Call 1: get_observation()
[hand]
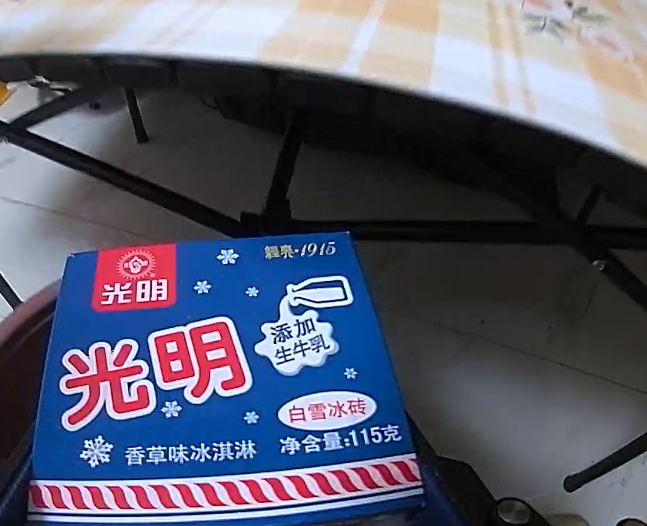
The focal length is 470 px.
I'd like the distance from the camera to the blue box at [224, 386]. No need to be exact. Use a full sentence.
From the viewpoint of this photo, the blue box at [224, 386] is 98mm away.

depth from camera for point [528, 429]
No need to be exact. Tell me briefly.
From the lens, point [528, 429] is about 556mm away.

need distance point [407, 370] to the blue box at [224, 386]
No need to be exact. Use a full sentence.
The direct distance between point [407, 370] and the blue box at [224, 386] works out to 531mm.

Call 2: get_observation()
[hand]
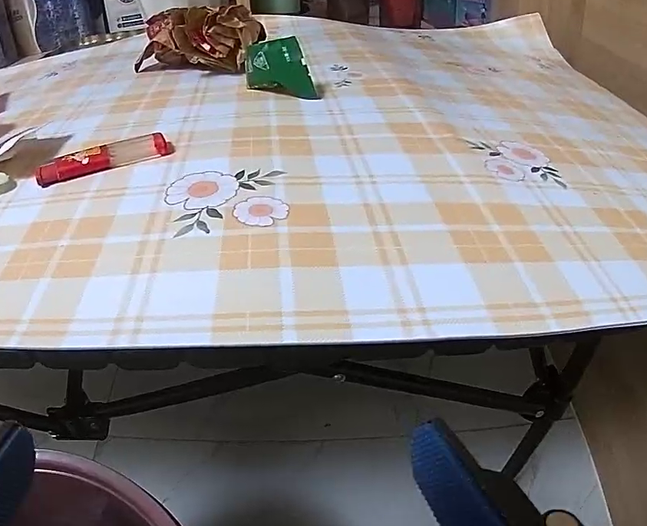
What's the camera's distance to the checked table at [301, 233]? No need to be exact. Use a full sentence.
The z-distance from the camera to the checked table at [301, 233] is 211mm.

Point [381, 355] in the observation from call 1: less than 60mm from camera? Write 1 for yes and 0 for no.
0

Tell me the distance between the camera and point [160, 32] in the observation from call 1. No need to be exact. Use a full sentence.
In camera coordinates, point [160, 32] in the observation from call 1 has a depth of 136mm.

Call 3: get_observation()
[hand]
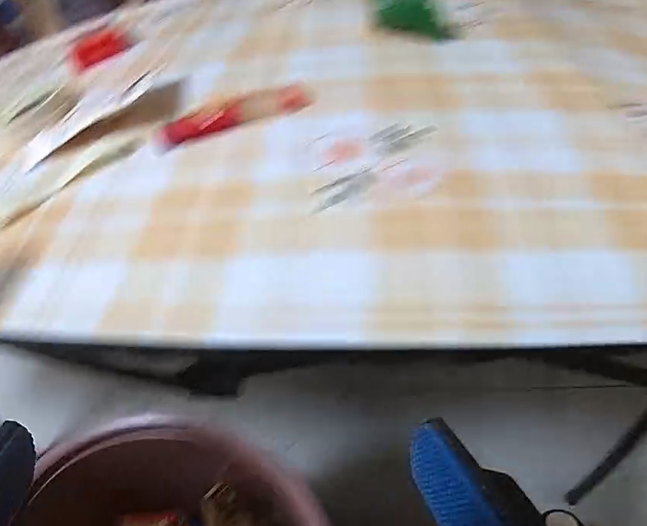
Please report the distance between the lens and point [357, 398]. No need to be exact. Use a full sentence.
From where the picture was taken, point [357, 398] is about 668mm away.

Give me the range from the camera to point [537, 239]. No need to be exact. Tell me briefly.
Point [537, 239] sits 176mm from the camera.

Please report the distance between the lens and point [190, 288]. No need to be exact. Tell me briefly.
The camera is separated from point [190, 288] by 182mm.

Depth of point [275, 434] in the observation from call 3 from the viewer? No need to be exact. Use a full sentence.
The camera depth at point [275, 434] in the observation from call 3 is 642mm.

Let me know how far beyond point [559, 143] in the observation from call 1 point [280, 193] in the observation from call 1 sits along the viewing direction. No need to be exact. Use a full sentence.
The depth gap between point [559, 143] in the observation from call 1 and the farther point [280, 193] in the observation from call 1 is 218mm.

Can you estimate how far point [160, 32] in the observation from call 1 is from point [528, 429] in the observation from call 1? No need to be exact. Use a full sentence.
The distance of point [528, 429] in the observation from call 1 from point [160, 32] in the observation from call 1 is about 606mm.

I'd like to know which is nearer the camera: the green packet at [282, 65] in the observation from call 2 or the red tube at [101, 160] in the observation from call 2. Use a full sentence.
In the depth comparison of the green packet at [282, 65] in the observation from call 2 and the red tube at [101, 160] in the observation from call 2, the closer one is the red tube.

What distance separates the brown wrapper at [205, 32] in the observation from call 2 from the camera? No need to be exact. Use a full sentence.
Relative to the camera, the brown wrapper at [205, 32] in the observation from call 2 sits at a depth of 368mm.

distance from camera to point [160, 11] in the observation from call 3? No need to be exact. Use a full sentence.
Point [160, 11] in the observation from call 3 sits 514mm from the camera.

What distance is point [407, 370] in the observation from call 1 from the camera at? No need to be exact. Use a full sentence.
Point [407, 370] in the observation from call 1 has a depth from the camera of 600mm.

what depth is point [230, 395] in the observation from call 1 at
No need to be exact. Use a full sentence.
Point [230, 395] in the observation from call 1 appears at a camera distance of 97mm.

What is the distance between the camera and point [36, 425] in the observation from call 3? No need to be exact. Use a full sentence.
The z-distance from the camera to point [36, 425] in the observation from call 3 is 678mm.

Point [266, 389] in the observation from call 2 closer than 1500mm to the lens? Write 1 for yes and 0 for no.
1

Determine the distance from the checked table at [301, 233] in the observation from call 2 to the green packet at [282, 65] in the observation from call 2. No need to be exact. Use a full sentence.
Between the checked table at [301, 233] in the observation from call 2 and the green packet at [282, 65] in the observation from call 2, the distance is 189mm.

